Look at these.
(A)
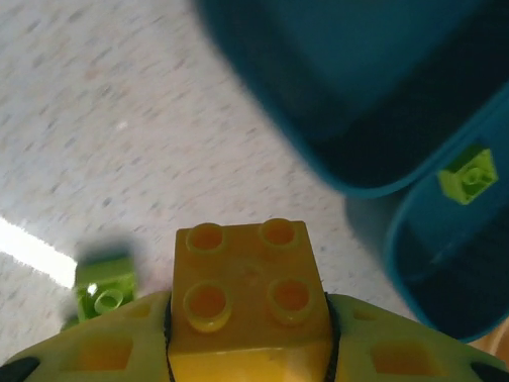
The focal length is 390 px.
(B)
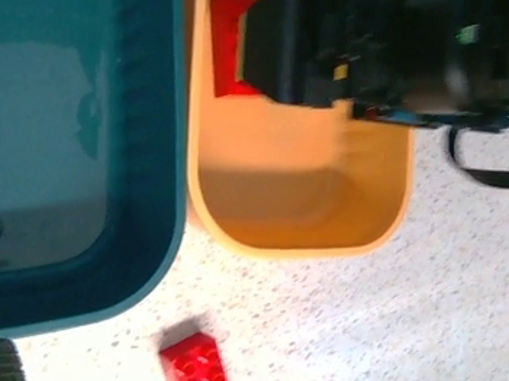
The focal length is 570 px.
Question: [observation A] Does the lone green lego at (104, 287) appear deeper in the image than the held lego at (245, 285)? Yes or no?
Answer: yes

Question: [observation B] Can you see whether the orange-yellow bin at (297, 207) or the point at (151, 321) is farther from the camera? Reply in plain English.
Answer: That would be the orange-yellow bin at (297, 207).

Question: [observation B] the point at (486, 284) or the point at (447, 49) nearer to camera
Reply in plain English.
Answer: The point at (447, 49), it seems.

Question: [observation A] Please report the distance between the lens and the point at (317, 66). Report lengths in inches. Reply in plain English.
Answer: Around 9.1 inches.

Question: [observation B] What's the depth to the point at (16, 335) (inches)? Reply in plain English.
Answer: About 9.5 inches.

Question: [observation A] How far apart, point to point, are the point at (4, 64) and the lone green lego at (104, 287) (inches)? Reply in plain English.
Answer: They're about 4.8 inches apart.

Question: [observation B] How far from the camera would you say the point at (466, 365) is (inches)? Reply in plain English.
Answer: The depth is 19.9 inches.

